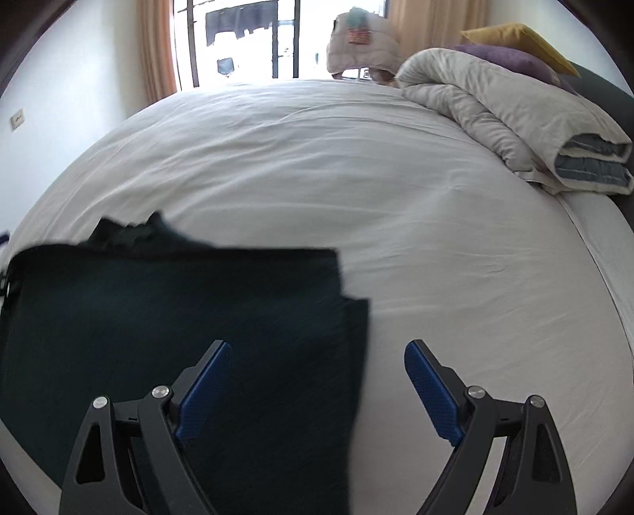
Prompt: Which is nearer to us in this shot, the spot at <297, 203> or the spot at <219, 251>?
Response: The spot at <219, 251>

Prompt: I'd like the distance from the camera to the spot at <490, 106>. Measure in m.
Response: Roughly 0.452 m

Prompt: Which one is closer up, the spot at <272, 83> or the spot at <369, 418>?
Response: The spot at <369, 418>

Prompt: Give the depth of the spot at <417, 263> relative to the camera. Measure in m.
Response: Roughly 0.212 m

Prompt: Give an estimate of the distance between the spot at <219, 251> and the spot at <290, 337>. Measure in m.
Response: Roughly 0.094 m

